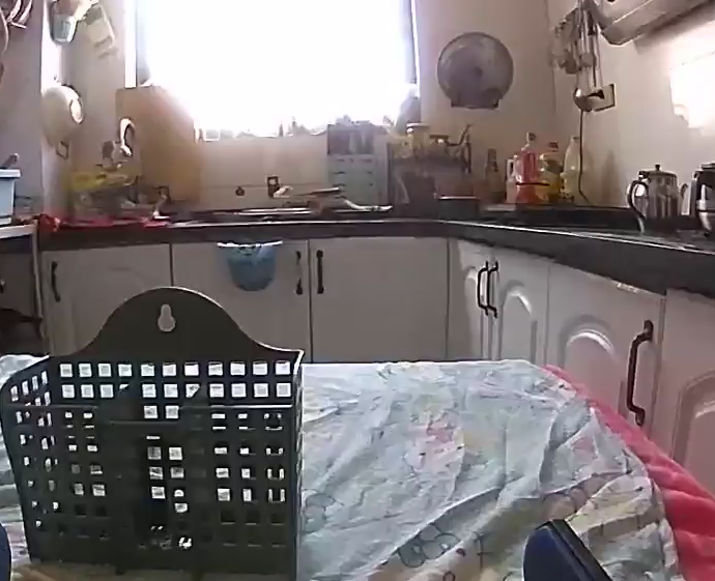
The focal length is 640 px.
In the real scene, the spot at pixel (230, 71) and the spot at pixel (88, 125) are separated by 59 centimeters, point to point.
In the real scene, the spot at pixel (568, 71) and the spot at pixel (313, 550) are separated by 218 centimeters, point to point.
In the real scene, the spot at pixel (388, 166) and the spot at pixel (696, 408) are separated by 187 centimeters, point to point.
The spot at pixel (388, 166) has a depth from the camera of 236 centimeters.
